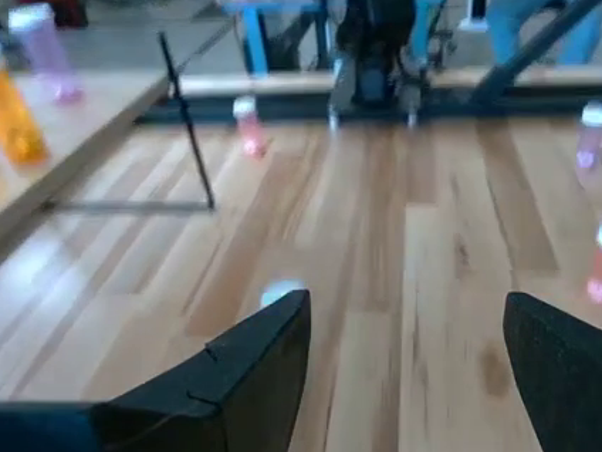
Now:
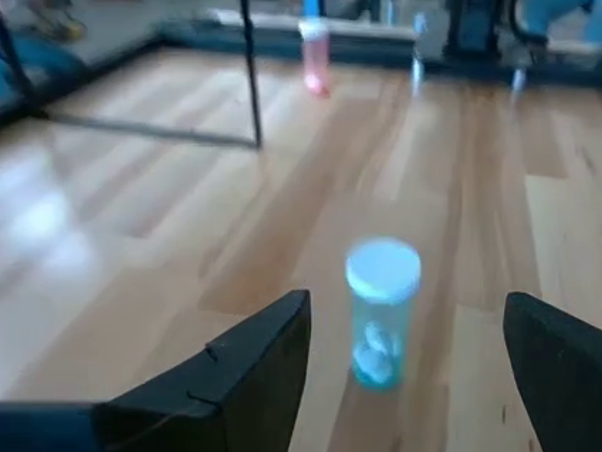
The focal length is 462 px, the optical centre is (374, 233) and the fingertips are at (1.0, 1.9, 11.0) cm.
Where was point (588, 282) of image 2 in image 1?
[435, 282]
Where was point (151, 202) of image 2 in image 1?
[141, 266]
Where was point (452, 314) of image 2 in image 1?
[344, 321]
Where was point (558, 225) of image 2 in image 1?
[423, 243]
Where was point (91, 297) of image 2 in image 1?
[113, 342]
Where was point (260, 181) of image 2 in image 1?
[217, 237]
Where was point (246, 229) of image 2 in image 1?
[210, 277]
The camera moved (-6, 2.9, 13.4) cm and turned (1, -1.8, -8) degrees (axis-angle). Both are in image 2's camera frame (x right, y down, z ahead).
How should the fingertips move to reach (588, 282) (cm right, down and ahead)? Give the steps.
In image 1: (435, 282)
Lens distortion: small
Corrected for the turn = (435, 282) rotated by (-1, 1.8, 8) degrees = (442, 299)
Shift in x = 442 - 588 = -146 px
Pixels from centre = 442 - 374 = 68 px
Depth = (focal length * move right - pixels from centre * move ahead) / shift = (462 * (-6) - 68 * 13.4) / (-146) = (-2772 - 911.2) / (-146) = -3683.2 / (-146) = 25.2 cm
Right of the camera = (x - centre x) * depth / focal length = (588 - 374) * 25.2 / 462 = 11.7 cm
Down from the camera = (y - centre y) * depth / focal length = (282 - 233) * 25.2 / 462 = 2.7 cm
Offset = (right, down, depth) - fingertips = (11.7, 2.7, 25.2) - (1.0, 1.9, 11.0) = (10.7, 0.8, 14.2) cm
If I closed now, would that point be between the fingertips? no
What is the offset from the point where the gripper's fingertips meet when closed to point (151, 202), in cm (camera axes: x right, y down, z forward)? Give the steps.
In image 1: (141, 266)
Lens distortion: small
Corrected for the turn = (141, 266) rotated by (-1, 1.8, 8) degrees = (156, 242)
Shift in y = 242 - 202 = 40 px
Pixels from centre = 242 - 233 = 9 px
Depth = (focal length * move down - pixels from centre * move ahead) / shift = (462 * 2.9 - 9 * 13.4) / 40 = (1339.8 - 120.6) / 40 = 1219.2 / 40 = 30.5 cm
Right of the camera ≈ -14.9 cm
Down from the camera ≈ -2.1 cm
Offset = (right, down, depth) - fingertips = (-14.9, -2.1, 30.5) - (1.0, 1.9, 11.0) = (-15.9, -4.0, 19.5) cm
If I closed now, would that point be between the fingertips? no
